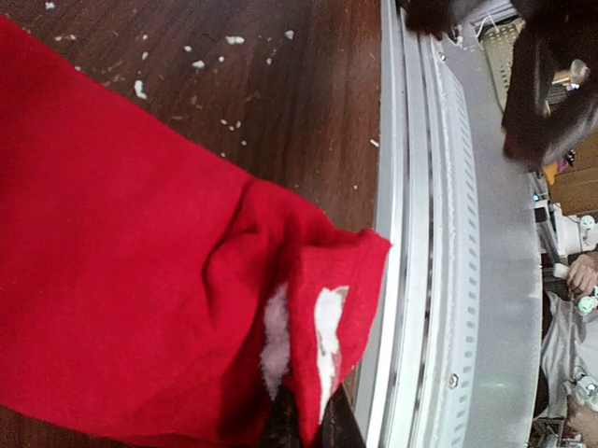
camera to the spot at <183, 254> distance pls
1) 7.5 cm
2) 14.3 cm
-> 1
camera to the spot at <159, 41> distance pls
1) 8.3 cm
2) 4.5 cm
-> 1
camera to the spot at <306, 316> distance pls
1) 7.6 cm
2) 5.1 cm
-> 1
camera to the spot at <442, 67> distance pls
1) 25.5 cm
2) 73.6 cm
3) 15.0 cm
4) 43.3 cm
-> 1
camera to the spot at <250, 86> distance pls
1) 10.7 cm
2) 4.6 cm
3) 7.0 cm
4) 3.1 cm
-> 1
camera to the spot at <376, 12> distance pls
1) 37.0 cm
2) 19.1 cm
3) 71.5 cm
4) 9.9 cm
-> 2
